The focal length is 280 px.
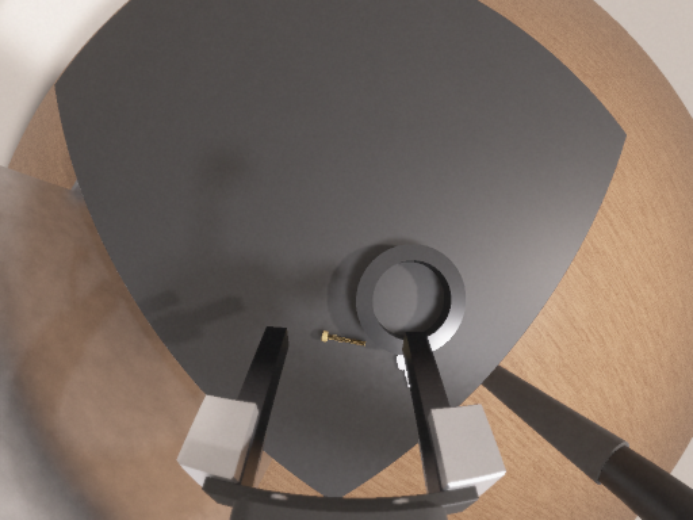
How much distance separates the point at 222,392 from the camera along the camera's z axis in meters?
0.277

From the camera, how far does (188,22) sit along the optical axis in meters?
0.329

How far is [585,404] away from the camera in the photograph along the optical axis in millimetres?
1029

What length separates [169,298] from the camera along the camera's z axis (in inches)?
11.34

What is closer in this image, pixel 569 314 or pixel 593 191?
pixel 593 191

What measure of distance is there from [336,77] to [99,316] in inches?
31.15

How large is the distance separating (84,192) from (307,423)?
508mm

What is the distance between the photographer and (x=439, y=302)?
27.1 cm

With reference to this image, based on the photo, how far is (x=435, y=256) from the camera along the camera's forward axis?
0.251m

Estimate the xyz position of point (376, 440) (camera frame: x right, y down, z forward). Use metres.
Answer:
(0.034, 0.204, 0.263)

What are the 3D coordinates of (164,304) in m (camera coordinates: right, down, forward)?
(-0.226, 0.055, 0.288)

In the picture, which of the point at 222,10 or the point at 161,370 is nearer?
the point at 222,10

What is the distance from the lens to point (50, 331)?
1.119 ft

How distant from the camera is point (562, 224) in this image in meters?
0.268

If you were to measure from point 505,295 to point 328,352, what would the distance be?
202mm

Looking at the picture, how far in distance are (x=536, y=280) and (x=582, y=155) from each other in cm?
21.1

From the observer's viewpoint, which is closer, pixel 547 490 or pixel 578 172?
pixel 578 172

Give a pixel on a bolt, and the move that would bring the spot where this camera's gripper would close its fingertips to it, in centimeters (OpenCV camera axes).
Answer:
(340, 339), offset (-0.6, 3.4, 11.7)
